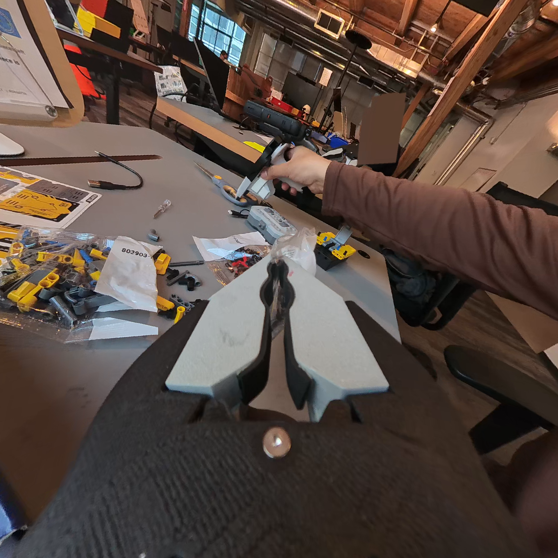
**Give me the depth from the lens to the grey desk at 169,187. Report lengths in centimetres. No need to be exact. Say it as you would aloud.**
Forty-four centimetres.

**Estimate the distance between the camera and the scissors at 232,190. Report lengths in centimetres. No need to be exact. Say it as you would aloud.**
Fifty-three centimetres.

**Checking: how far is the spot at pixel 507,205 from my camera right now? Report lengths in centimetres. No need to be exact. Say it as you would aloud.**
Thirty-two centimetres.

